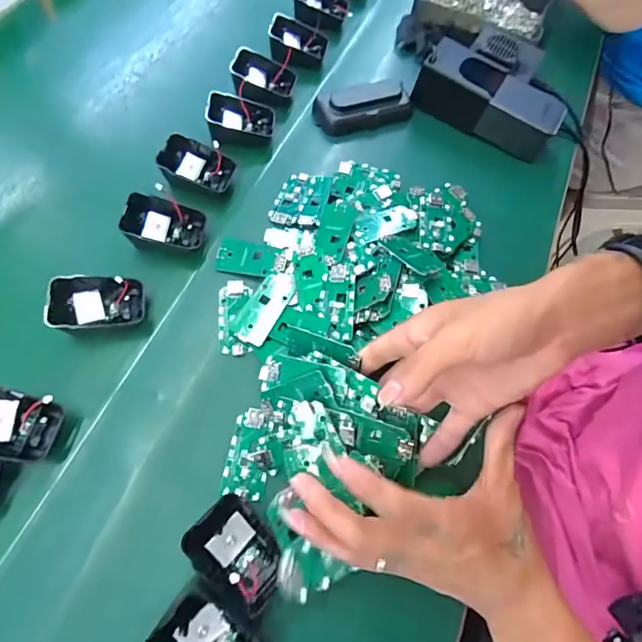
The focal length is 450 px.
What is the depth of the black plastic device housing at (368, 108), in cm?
49.6
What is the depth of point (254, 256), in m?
0.403
